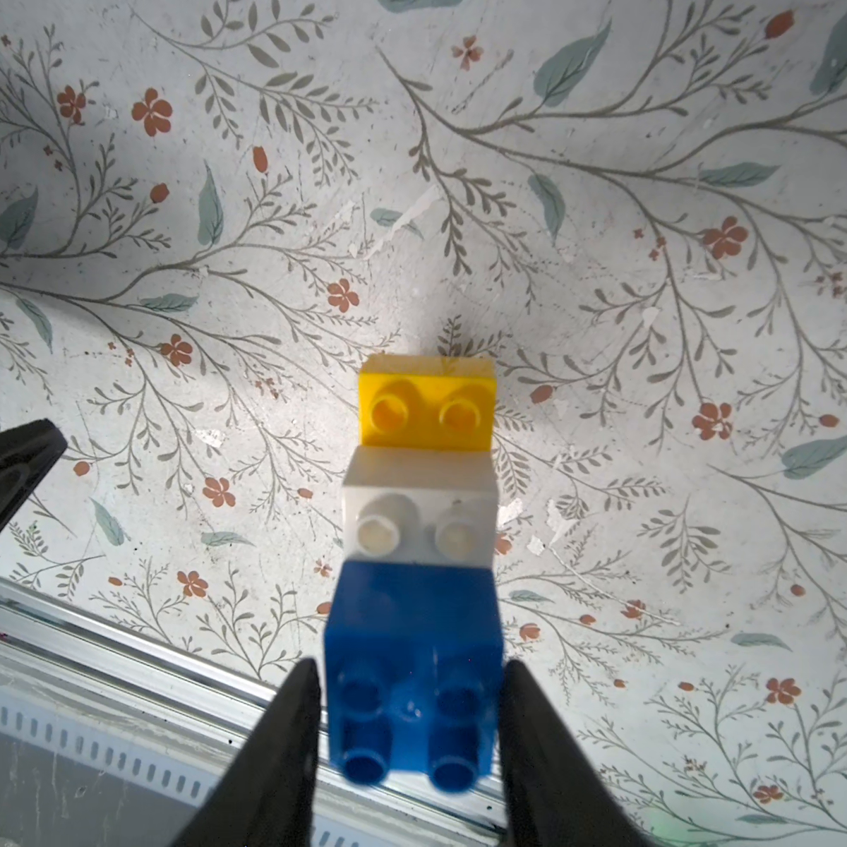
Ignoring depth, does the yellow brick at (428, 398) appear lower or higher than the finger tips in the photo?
Higher
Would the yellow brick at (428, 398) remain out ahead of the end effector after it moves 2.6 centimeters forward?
Yes
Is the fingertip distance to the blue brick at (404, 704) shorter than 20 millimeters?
Yes
